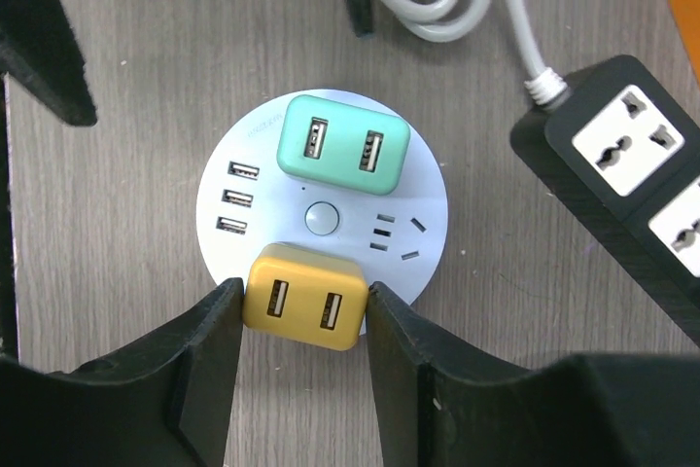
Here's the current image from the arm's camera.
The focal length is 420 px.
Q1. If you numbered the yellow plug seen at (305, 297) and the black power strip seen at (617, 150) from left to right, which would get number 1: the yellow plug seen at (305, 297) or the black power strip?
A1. The yellow plug.

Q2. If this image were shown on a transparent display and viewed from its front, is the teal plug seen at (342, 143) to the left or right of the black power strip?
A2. Left.

